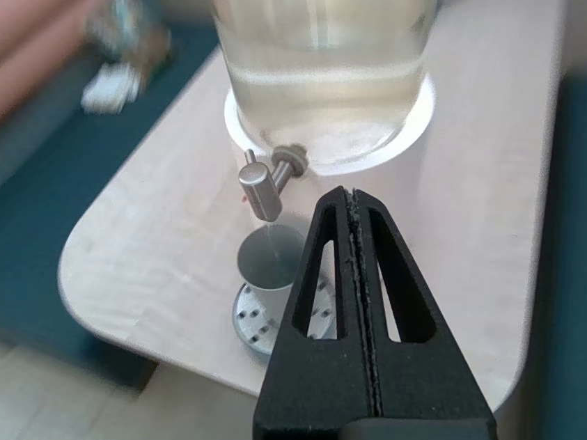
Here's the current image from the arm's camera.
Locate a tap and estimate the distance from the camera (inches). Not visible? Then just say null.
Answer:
(x=261, y=189), 14.2 inches
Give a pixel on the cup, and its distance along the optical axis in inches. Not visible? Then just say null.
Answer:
(x=269, y=261), 17.2 inches
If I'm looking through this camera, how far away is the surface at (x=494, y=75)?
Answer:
30.7 inches
